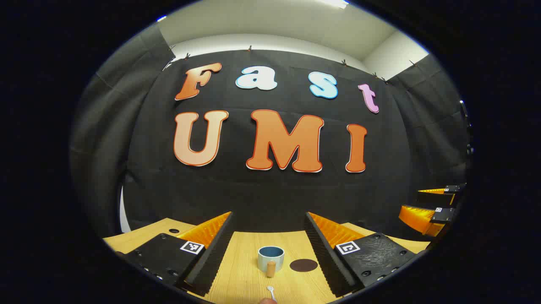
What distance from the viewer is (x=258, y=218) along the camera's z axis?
582 mm

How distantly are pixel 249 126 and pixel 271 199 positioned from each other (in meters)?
0.39

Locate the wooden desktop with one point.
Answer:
(241,275)

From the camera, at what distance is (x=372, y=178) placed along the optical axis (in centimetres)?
57.1

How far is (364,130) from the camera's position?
591 millimetres

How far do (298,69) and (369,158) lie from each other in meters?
0.68

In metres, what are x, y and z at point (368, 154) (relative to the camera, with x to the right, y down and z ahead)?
(0.522, -0.004, 0.578)

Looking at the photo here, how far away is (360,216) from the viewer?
0.58 m

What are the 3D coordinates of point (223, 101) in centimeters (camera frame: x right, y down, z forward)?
(-22.8, -29.5, 58.7)

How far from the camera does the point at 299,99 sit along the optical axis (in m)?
0.62

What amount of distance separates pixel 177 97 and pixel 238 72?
1.248 feet

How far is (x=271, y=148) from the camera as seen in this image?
59.9cm

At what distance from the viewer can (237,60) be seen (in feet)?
1.97

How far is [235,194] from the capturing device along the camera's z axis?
0.58 m

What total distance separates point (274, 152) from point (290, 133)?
4.76 inches

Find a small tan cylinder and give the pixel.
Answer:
(271, 269)

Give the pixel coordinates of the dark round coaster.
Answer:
(303,264)

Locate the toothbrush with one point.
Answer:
(271, 289)
